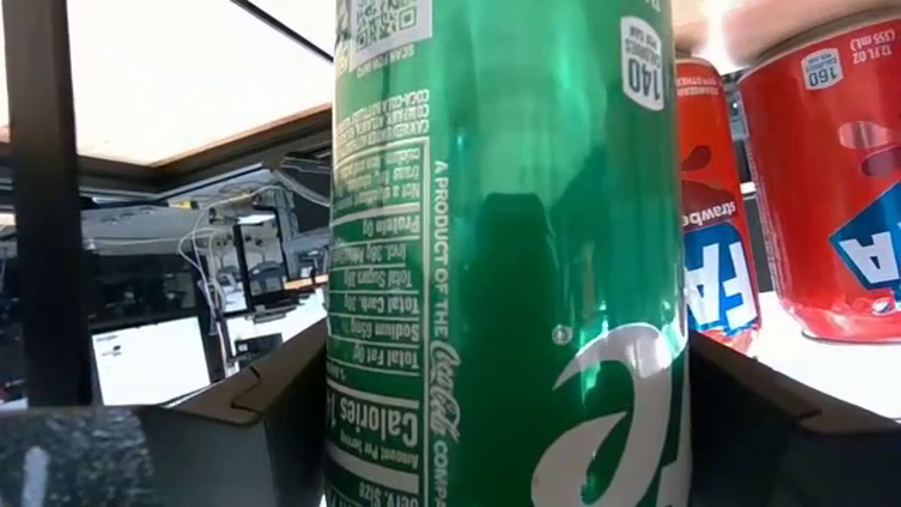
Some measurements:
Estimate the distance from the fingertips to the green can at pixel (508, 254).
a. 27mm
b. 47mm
b
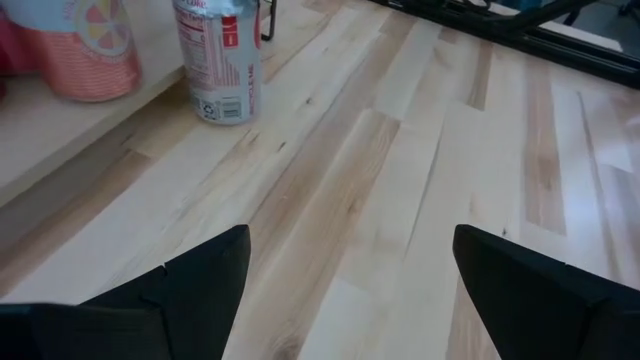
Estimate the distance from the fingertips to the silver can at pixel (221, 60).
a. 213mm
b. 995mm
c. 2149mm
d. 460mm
a
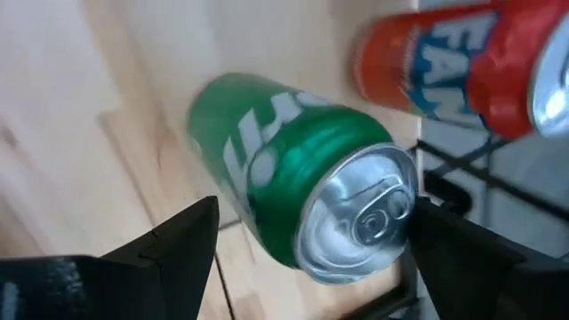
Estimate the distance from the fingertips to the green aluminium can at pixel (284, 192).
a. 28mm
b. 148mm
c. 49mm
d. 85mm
a
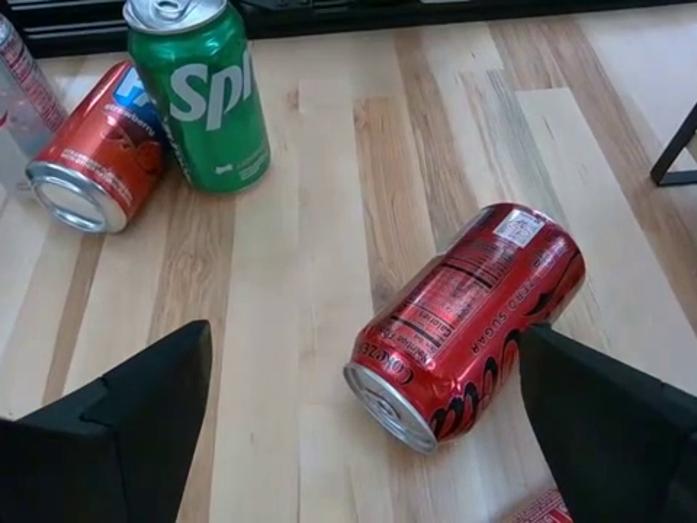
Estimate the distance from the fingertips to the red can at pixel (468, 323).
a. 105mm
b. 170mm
a
